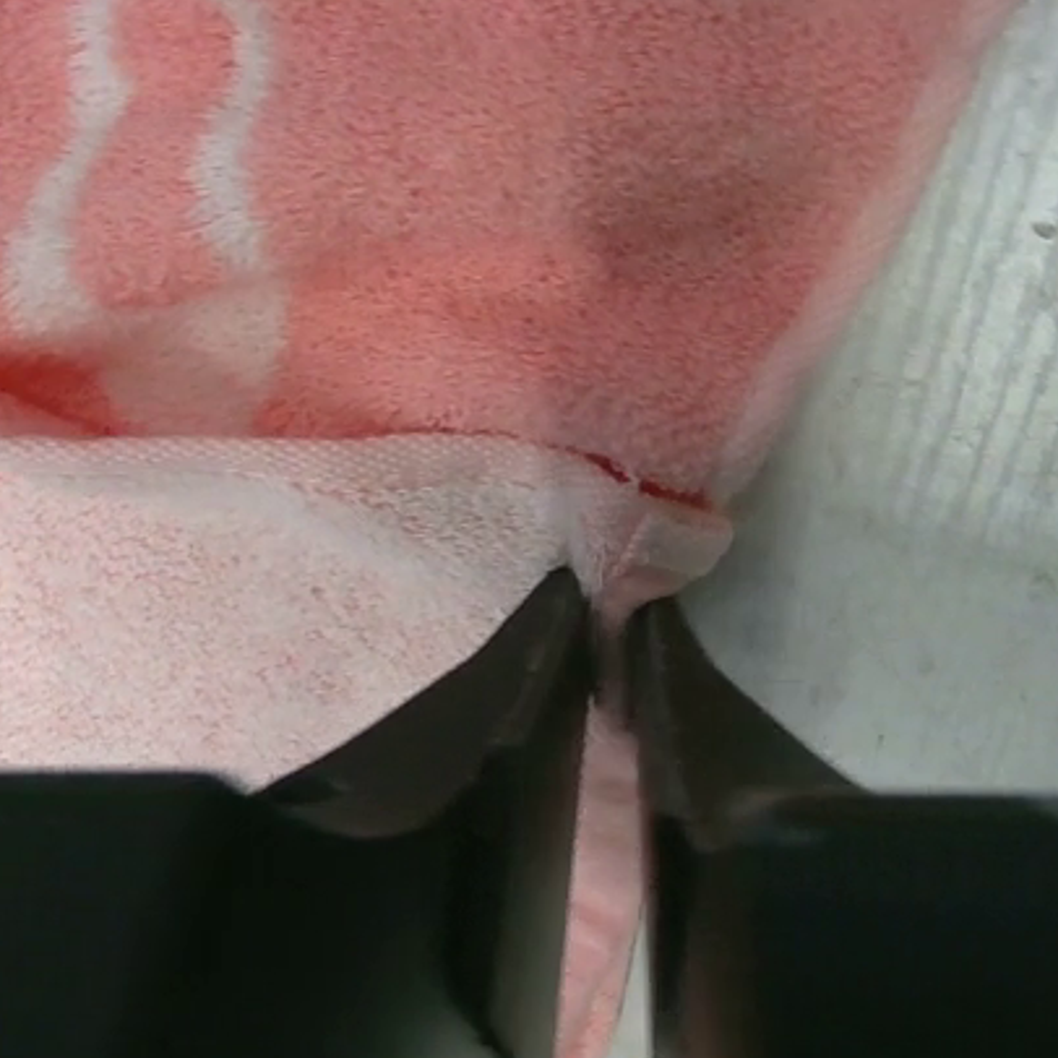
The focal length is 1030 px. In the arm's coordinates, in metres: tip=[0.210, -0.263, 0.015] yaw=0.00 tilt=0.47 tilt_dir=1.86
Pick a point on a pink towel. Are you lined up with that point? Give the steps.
Pink towel: at (345, 238)
Where the gripper would land: (609, 599)
Offset right in the image ≈ -0.032 m
Offset up in the image ≈ 0.052 m
Image right, in the arm's axes = (cos(yaw), sin(yaw)) = (cos(0.00), sin(0.00)) = (1.000, 0.000)
Image up, in the arm's axes = (-sin(yaw), cos(yaw)) = (0.000, 1.000)
Move = offset right × image right + offset up × image up = -0.032 × (1.000, 0.000) + 0.052 × (0.000, 1.000) = (-0.032, 0.052) m
New position = tip + move = (0.210, -0.263) + (-0.032, 0.052) = (0.178, -0.211) m
Distance to move = √((-0.032)² + 0.052²) = 0.061 m
Lined up (within 0.02 m)? 0.061 ≥ 0.02, so no
